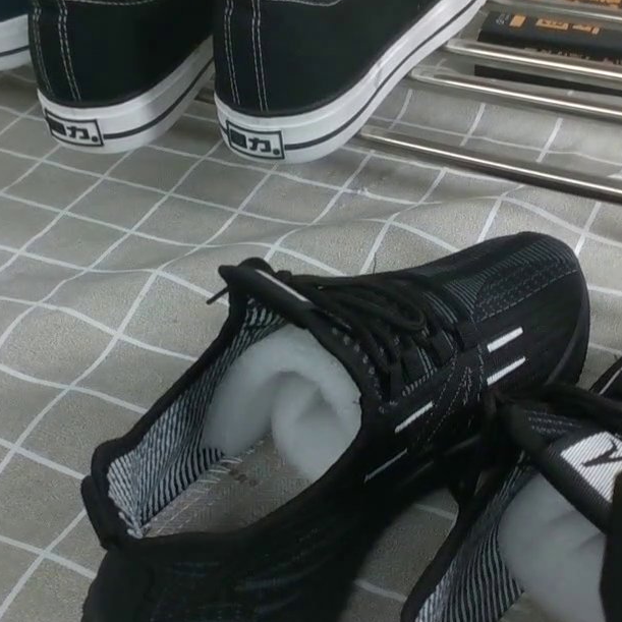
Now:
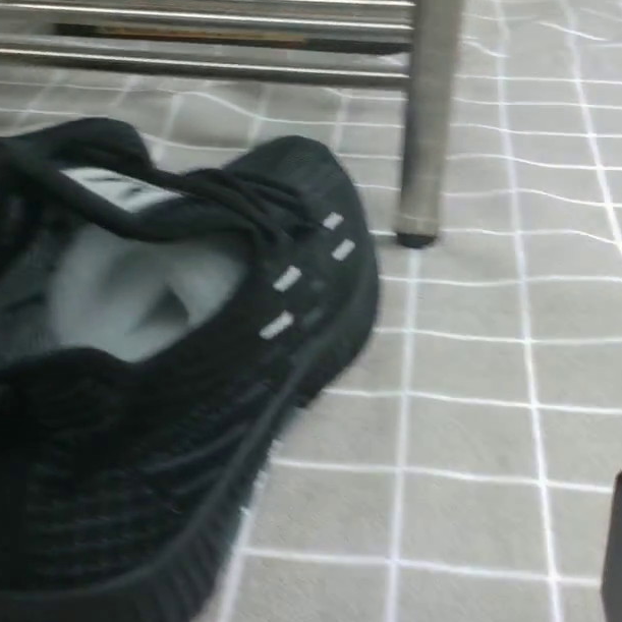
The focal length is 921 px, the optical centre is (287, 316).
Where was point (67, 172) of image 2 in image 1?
[557, 436]
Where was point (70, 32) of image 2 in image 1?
[491, 74]
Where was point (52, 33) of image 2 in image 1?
[473, 74]
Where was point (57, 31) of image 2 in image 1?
[478, 72]
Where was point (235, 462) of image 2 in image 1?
out of view
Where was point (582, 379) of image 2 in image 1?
out of view
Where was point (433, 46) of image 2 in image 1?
out of view
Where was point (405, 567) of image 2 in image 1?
out of view
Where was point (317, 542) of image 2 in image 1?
out of view
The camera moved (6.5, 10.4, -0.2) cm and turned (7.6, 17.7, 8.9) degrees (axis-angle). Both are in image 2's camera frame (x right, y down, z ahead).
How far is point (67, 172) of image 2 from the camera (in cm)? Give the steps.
Match in image 1: (557, 436)
Lens distortion: small
Without the rotation = (557, 436) rotated by (-7.6, -17.7, -8.9) degrees = (293, 534)
Parallax in y = 534 - 172 = 362 px
Pixels from centre = 534 - 316 = 218 px
Depth = (focal length * move down - pixels from centre * move ahead) / parallax = (921 * 10.4 - 218 * (-0.2)) / 362 = (9578.4 - (-43.6)) / 362 = 9622 / 362 = 26.6 cm
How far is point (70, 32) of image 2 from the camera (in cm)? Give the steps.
Match in image 1: (491, 74)
Lens distortion: small
Without the rotation = (491, 74) rotated by (-7.6, -17.7, -8.9) degrees = (173, 198)
Parallax in y = 198 - 32 = 166 px
Pixels from centre = 198 - 316 = -118 px
Depth = (focal length * move down - pixels from centre * move ahead) / parallax = (921 * 10.4 - (-118) * (-0.2)) / 166 = (9578.4 - 23.6) / 166 = 9554.8 / 166 = 57.6 cm
